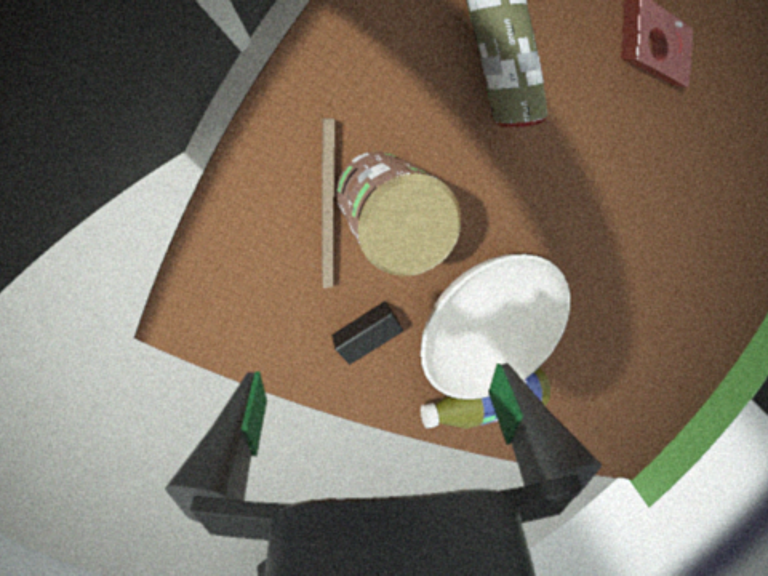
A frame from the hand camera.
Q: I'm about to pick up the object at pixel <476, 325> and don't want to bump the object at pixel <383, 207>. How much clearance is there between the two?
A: 2.8 inches
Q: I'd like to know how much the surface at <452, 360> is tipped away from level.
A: 36 degrees
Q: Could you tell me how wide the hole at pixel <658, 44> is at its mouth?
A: 1.7 inches
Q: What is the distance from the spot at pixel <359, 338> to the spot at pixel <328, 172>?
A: 6.6 inches
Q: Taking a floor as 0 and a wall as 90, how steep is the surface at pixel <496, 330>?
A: 3 degrees
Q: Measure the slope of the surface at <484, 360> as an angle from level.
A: 35 degrees
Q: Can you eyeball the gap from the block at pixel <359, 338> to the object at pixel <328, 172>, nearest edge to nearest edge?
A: 2.1 inches
